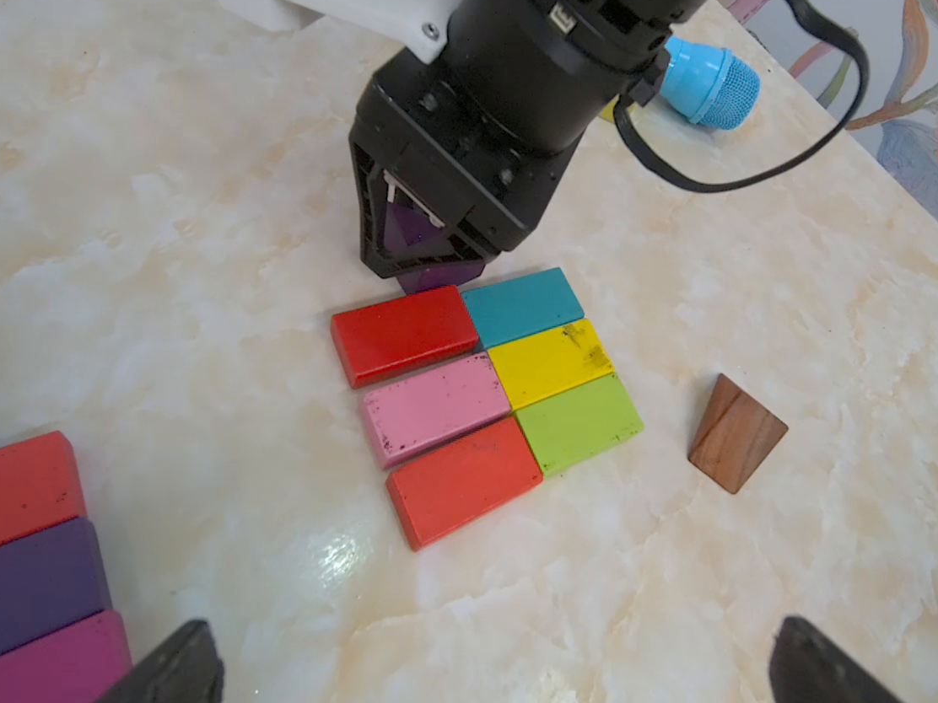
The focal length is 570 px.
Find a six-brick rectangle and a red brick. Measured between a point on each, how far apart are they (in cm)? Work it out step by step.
Six-brick rectangle: pixel (492, 400), depth ≈ 25.1 cm
Red brick: pixel (401, 334), depth ≈ 25.1 cm
Difference across the image ≈ 4.8 cm
Depth difference = 25.1 - 25.1 = 0.0 cm
Straight-line distance = √(difference across the image² + depth difference²) = √(4.8² + 0.0²) = 4.8 cm
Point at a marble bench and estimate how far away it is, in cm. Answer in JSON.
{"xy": [48, 147], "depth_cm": 25.4}
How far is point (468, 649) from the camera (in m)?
0.218
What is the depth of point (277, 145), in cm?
29.5
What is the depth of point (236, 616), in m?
0.199
